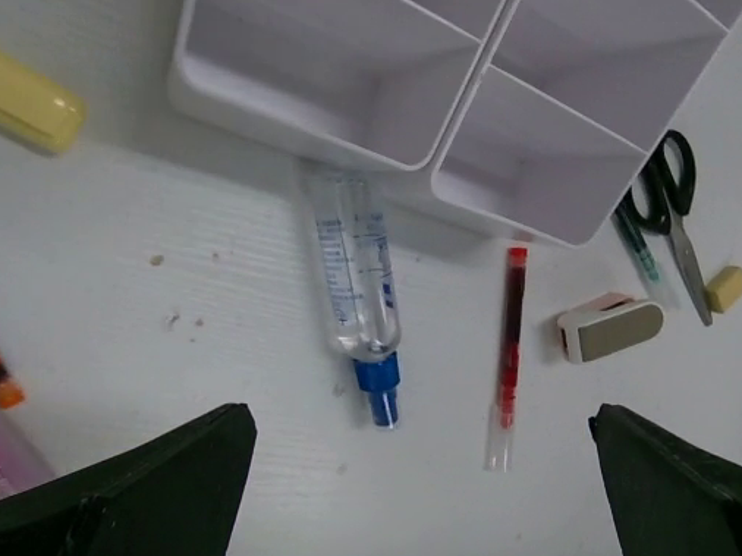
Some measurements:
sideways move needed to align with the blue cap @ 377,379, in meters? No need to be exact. 0.03 m to the left
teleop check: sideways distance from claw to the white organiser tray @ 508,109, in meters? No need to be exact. 0.03 m to the right
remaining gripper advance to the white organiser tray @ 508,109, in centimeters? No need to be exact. 15 cm
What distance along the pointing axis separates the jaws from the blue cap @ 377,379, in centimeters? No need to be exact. 9 cm
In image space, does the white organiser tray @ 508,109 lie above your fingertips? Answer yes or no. Yes
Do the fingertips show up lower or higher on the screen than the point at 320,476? Higher
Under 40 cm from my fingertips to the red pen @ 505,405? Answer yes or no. Yes
